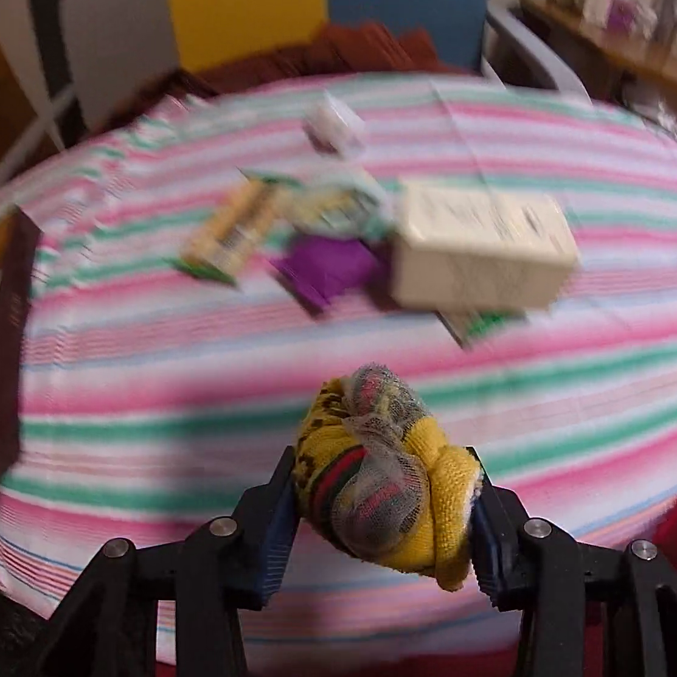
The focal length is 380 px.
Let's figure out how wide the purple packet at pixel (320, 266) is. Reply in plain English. The purple packet at pixel (320, 266) is approximately 0.056 m in width.
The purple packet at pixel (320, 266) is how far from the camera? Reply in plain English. The image puts the purple packet at pixel (320, 266) at a depth of 0.231 m.
